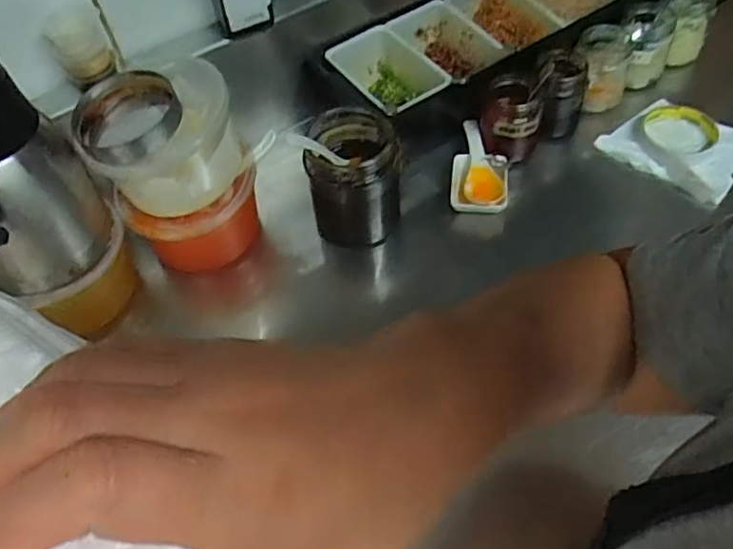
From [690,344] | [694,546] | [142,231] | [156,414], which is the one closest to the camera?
[156,414]

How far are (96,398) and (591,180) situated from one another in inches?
26.22

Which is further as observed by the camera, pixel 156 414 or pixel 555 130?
pixel 555 130

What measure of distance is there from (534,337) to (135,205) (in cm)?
45.4

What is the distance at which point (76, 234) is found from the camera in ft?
1.881

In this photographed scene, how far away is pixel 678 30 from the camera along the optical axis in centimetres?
74.7

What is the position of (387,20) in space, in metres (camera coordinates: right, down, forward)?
(0.026, -0.317, 0.766)

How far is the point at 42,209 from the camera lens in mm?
535

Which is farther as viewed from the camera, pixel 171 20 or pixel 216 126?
pixel 171 20

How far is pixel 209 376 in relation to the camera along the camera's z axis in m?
0.176

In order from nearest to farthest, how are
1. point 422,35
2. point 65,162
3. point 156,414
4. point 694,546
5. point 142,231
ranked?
point 156,414 → point 694,546 → point 65,162 → point 142,231 → point 422,35

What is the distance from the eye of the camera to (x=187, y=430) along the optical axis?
0.524 ft

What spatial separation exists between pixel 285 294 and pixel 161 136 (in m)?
0.255

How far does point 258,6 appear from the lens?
63.5 centimetres

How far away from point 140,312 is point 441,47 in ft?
1.644

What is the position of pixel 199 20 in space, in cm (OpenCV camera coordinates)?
(-21.5, -32.7, 78.1)

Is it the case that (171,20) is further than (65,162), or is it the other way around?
(171,20)

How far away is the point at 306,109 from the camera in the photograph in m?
0.848

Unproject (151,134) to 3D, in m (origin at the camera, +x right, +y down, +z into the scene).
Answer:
(-0.193, -0.125, 0.544)

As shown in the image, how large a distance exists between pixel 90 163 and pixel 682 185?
1.992 ft

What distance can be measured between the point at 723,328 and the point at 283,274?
1.659 ft

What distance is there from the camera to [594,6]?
0.794m

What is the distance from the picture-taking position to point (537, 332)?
270 mm
